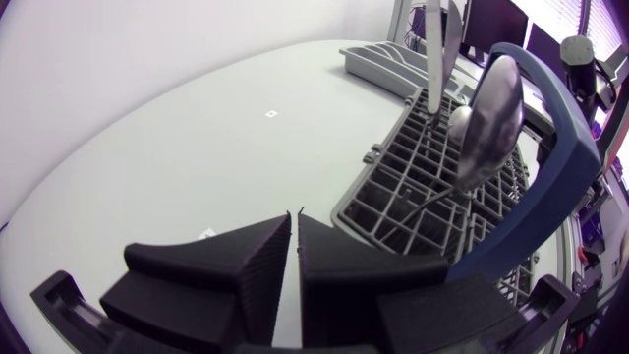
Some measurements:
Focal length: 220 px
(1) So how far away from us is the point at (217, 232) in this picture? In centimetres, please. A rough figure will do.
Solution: 22 centimetres
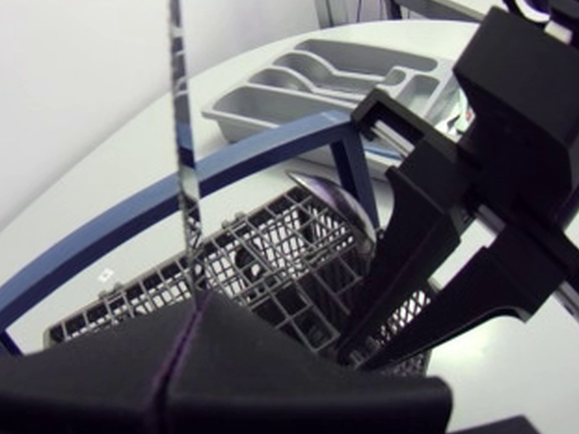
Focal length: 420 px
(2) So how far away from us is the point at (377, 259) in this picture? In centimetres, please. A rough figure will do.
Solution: 17 centimetres
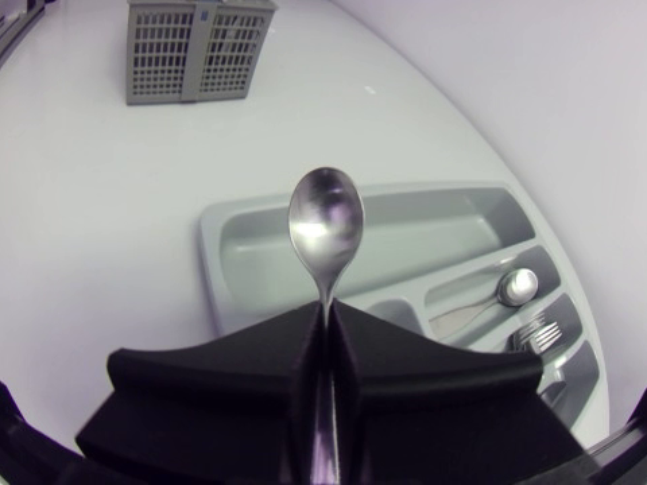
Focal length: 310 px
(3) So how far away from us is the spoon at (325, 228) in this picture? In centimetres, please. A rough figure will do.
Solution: 11 centimetres
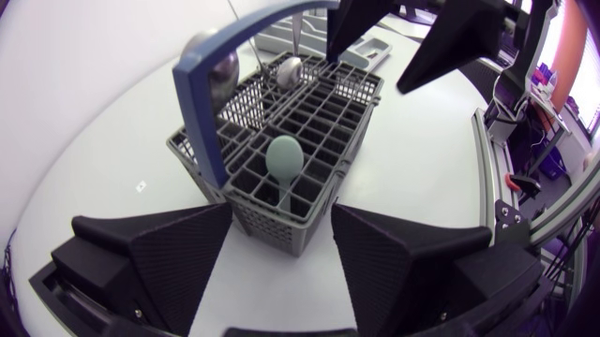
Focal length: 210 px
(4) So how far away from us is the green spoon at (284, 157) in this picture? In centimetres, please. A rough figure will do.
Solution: 13 centimetres
